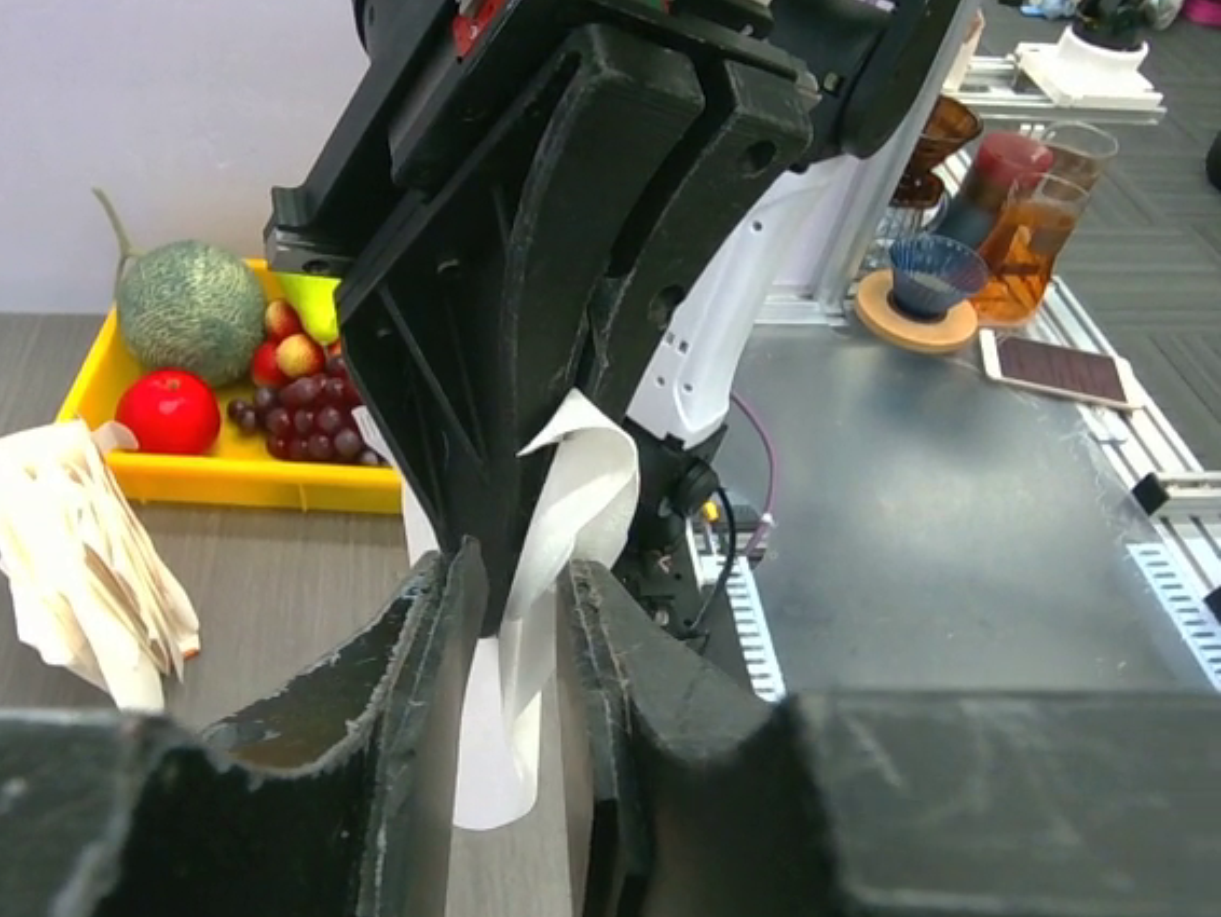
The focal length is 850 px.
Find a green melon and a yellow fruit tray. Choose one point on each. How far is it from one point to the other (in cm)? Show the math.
Green melon: pixel (188, 303), depth ≈ 65.3 cm
Yellow fruit tray: pixel (236, 475), depth ≈ 62.0 cm
Offset across the image ≈ 14.2 cm
Depth offset = 65.3 - 62.0 = 3.3 cm
Total distance = sqrt(offset across the image^2 + depth offset^2) = sqrt(14.2^2 + 3.3^2) = 14.6 cm
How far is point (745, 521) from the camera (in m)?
0.698
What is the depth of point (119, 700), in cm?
47.2
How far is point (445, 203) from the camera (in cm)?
16.2
